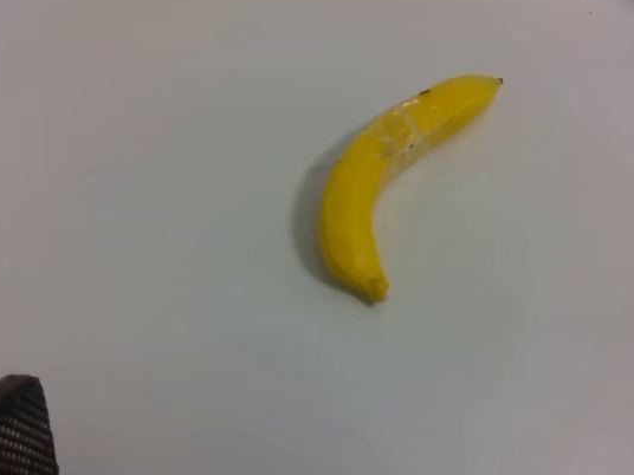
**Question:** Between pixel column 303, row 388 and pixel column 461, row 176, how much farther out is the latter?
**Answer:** 7.8 cm

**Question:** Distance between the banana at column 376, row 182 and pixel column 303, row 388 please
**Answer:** 12.9 cm

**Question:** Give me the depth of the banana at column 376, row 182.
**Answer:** 42.6 cm

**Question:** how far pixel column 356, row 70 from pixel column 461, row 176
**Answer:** 11.1 cm

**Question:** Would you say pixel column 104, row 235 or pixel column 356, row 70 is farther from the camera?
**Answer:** pixel column 356, row 70

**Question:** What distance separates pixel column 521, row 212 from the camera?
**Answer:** 43.9 cm

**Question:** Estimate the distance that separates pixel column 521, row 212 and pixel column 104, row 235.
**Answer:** 24.9 cm

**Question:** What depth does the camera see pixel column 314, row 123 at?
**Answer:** 47.5 cm

